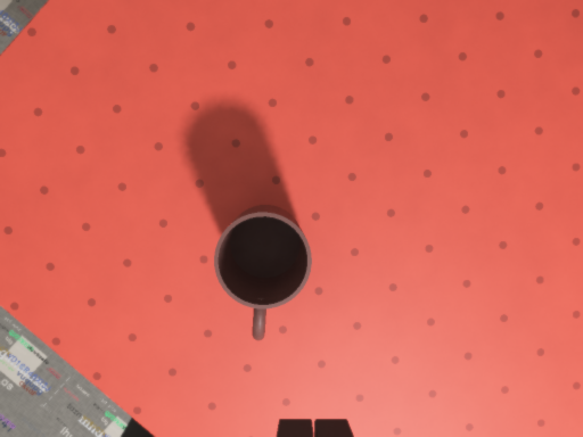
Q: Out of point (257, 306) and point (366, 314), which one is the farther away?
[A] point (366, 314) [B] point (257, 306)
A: [A]
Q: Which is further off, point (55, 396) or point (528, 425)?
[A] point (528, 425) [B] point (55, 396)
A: [B]
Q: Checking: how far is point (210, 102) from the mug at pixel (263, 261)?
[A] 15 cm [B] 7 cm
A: [A]
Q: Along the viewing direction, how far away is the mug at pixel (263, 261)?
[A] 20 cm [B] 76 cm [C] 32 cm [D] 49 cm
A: [D]
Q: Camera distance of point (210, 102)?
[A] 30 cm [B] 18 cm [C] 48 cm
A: [C]
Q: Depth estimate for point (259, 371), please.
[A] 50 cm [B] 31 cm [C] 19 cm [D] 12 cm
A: [A]
